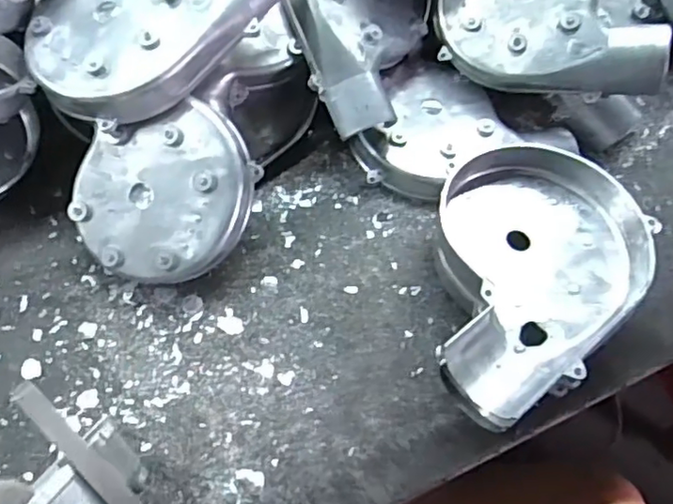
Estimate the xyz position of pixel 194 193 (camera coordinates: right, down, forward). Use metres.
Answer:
(-0.105, -0.043, 0.446)

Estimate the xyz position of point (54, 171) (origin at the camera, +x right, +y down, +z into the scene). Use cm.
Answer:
(-23.9, -6.8, 50.5)

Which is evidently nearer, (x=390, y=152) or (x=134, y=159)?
(x=134, y=159)

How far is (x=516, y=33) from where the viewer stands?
53.1 cm

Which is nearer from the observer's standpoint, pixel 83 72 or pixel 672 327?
pixel 83 72

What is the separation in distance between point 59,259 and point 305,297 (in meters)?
0.201

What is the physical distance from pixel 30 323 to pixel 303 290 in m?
0.210

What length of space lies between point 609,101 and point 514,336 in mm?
259

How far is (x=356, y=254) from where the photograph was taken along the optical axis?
517 millimetres

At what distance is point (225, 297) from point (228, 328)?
1.03 inches

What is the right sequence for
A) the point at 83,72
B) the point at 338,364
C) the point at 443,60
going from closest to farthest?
the point at 83,72 < the point at 338,364 < the point at 443,60

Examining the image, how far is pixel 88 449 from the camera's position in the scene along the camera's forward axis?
0.855ft

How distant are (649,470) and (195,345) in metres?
0.960

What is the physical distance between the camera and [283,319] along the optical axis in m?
0.485

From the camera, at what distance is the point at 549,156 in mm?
497

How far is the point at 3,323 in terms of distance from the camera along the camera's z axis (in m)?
0.458

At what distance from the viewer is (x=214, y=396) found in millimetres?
451

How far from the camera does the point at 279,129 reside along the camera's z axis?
56.1 centimetres

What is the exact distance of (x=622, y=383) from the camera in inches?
19.02

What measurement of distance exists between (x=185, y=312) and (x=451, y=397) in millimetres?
210

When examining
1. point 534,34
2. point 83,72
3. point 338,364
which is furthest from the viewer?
point 534,34

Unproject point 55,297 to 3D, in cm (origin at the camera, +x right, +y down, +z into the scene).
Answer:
(-22.0, 3.6, 47.3)

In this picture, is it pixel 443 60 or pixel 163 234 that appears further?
pixel 443 60
